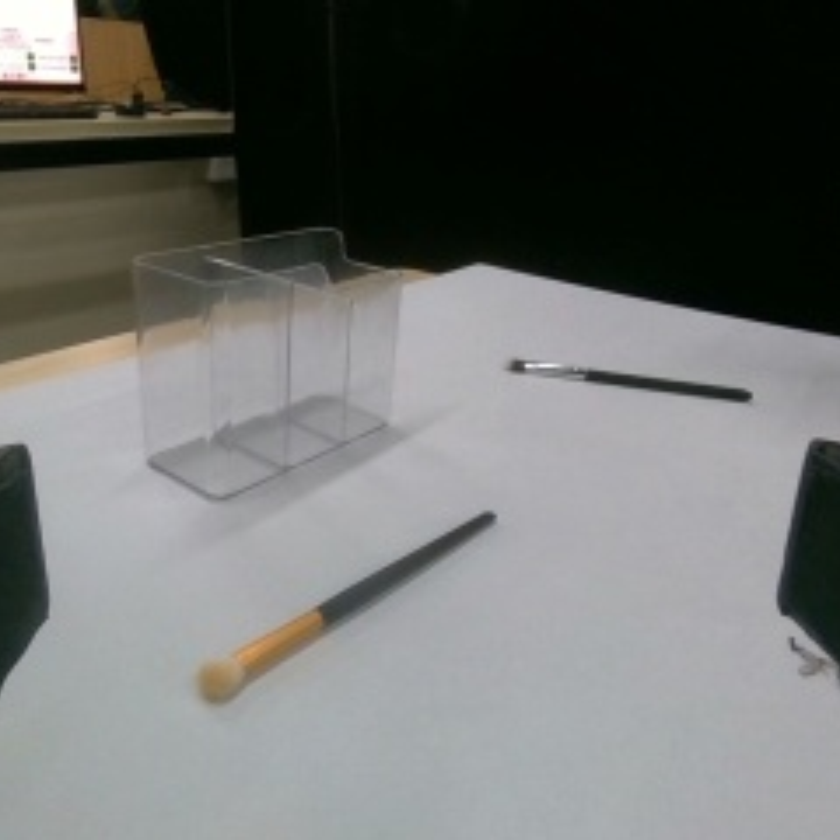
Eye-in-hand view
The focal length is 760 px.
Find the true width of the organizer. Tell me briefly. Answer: The organizer has a width of 0.129 m.
